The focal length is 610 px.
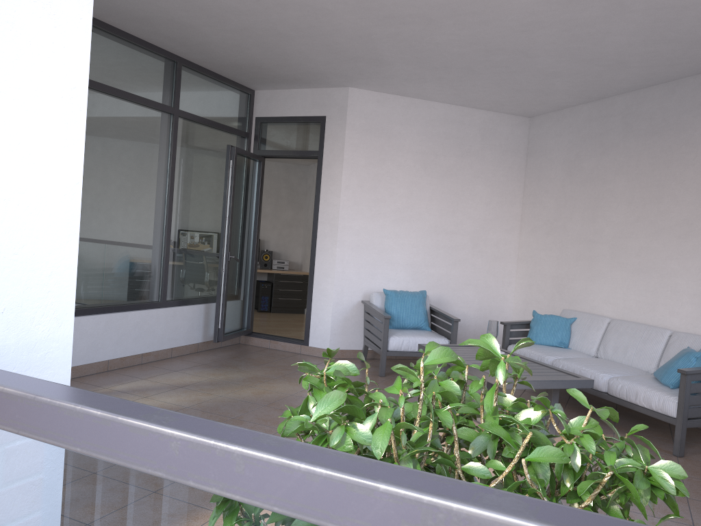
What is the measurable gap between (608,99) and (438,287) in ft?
8.59

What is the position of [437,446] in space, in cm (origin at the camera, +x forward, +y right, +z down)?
(106, 15, 32)

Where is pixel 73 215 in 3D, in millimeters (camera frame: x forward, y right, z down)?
(1133, -517, -89)

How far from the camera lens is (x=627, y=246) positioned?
569 cm

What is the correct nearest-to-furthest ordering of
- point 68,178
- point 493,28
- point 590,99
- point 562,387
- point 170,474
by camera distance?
point 170,474, point 68,178, point 562,387, point 493,28, point 590,99

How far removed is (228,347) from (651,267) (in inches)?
171

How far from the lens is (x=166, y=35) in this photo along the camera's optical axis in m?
5.15

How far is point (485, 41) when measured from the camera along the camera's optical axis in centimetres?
469

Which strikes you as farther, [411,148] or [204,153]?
[411,148]

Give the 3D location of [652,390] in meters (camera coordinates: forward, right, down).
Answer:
(4.35, 2.17, 0.92)

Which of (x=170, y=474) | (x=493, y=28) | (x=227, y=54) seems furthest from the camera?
(x=227, y=54)

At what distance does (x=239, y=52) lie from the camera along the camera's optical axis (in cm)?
548

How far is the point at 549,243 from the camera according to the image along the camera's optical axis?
22.1 feet

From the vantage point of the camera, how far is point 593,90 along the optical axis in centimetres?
580

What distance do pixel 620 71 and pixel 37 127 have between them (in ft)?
17.1

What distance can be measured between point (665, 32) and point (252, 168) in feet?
13.6

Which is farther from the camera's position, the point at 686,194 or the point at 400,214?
the point at 400,214

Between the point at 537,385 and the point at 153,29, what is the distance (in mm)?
4088

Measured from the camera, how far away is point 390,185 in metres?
6.65

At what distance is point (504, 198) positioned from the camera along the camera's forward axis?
7.16m

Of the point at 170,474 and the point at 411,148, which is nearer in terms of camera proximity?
the point at 170,474

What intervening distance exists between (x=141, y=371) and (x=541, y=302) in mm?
4276

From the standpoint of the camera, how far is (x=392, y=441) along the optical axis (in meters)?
0.81
